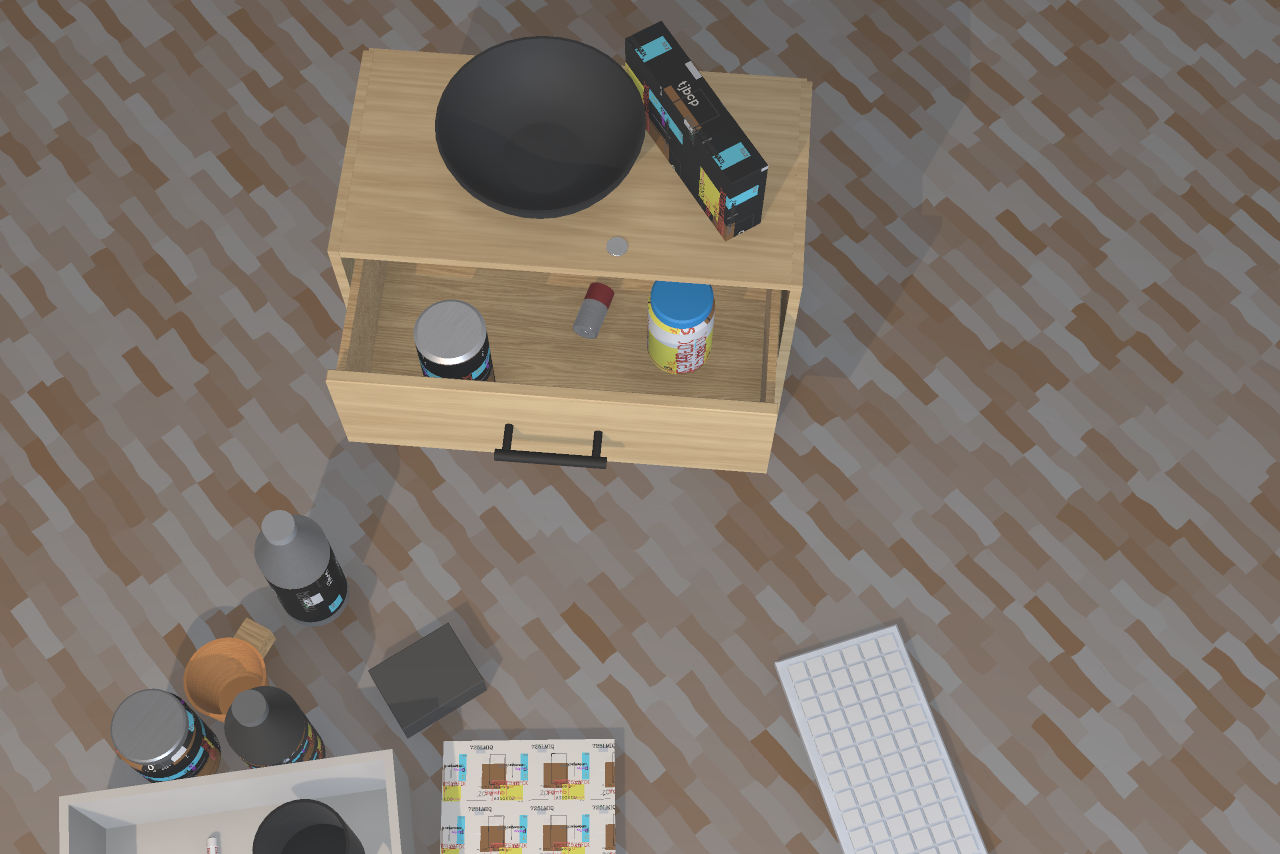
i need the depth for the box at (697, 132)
1.46 m
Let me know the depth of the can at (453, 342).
1.52 m
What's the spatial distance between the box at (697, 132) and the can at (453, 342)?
0.29 m
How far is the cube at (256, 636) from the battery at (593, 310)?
0.46 m
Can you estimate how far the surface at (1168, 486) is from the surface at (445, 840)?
0.83 m
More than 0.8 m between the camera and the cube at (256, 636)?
yes
